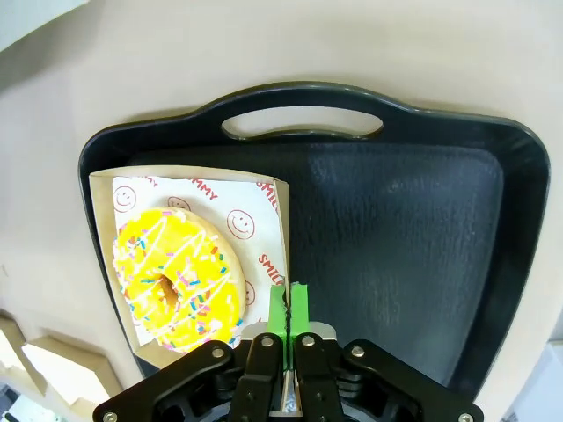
Q: Under 0.1 meters from the camera, point (x=66, y=12)?
A: No
Q: Please report the distance between the lens and point (x=126, y=183). Report lengths in meters.
A: 0.171 meters
Q: What's the camera's distance to point (x=496, y=68) (meters)?
A: 0.143 meters
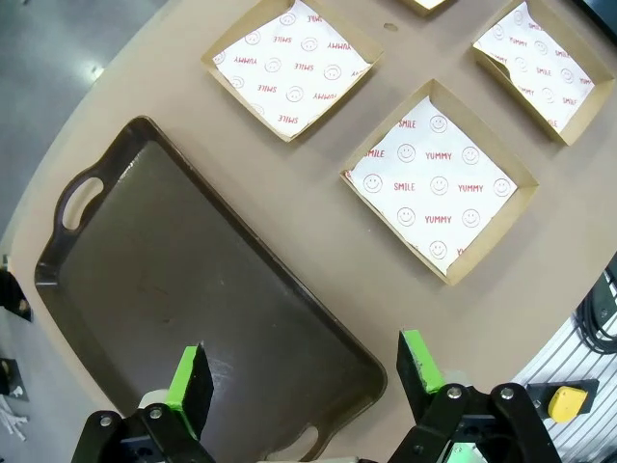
Q: Under 0.74 meters from the camera, point (x=458, y=320)?
A: Yes
Q: Please report the distance between the lens and point (x=538, y=38). Report lengths in meters.
A: 0.294 meters
Q: What's the camera's distance to point (x=158, y=357) (meters)?
A: 0.361 meters
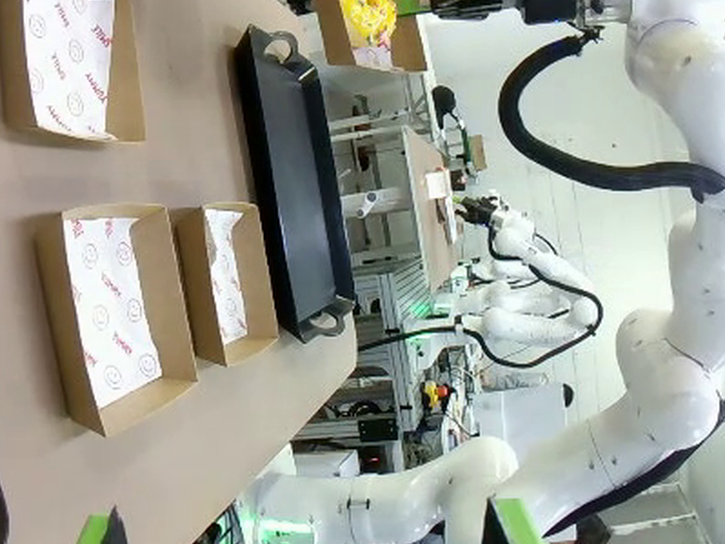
Q: Under 5.5 meters from the camera, point (x=480, y=404)?
A: Yes
Q: Please report the distance between the lens and point (x=119, y=108). Report lengths in meters.
A: 0.470 meters
Q: What's the camera's distance to point (x=377, y=395) (meters)?
A: 2.598 meters
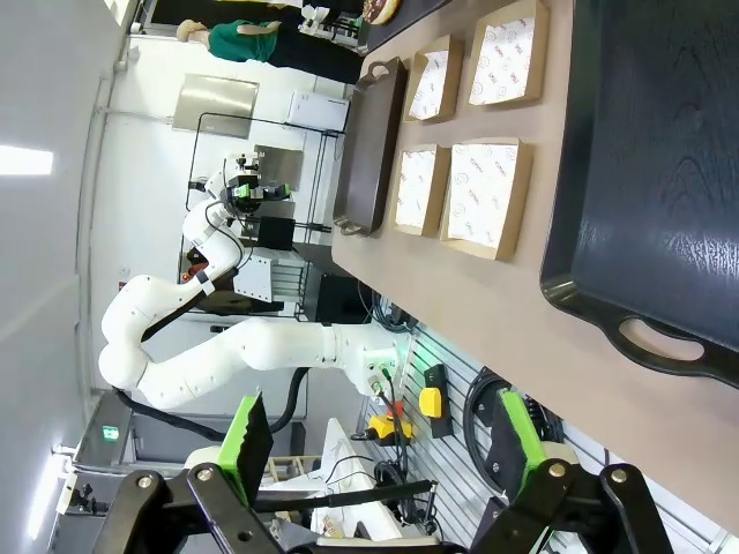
Q: Under 0.1 meters from the camera, point (x=648, y=453)?
A: No
Q: Please report the distance between the lens and point (x=246, y=107). Report lengths in meters.
A: 3.811 meters
Q: What's the camera's distance to point (x=447, y=281) (meters)?
A: 0.611 meters
